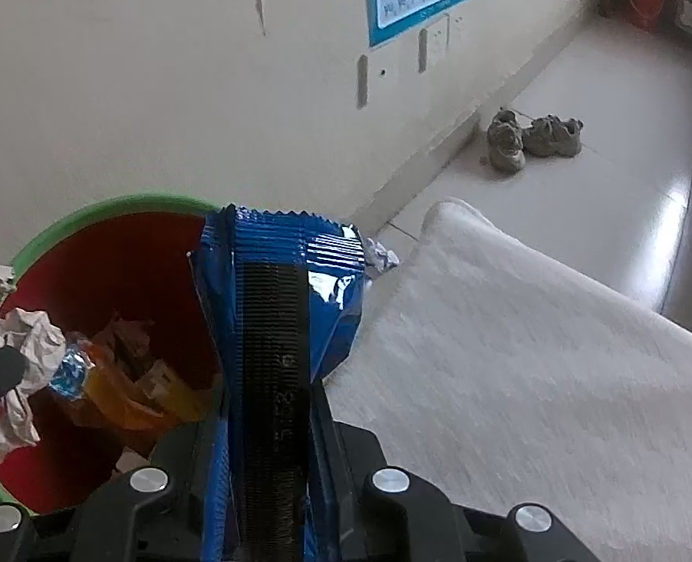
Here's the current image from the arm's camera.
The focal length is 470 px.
A string stretched from the surface at (591, 31) to the surface at (553, 167) would measure 111 centimeters.
The distance from the camera to the surface at (222, 24) is 42 centimeters.
The picture puts the surface at (397, 161) at a depth of 88 centimeters.
The distance from the camera to the surface at (591, 31) is 161 centimeters.
The distance between the lens and the surface at (553, 167) is 106 centimeters.
The estimated depth of the surface at (69, 362) from the camera is 30 centimeters.
Of the surface at (253, 244) and the surface at (36, 489), the camera is farther from the surface at (36, 489).
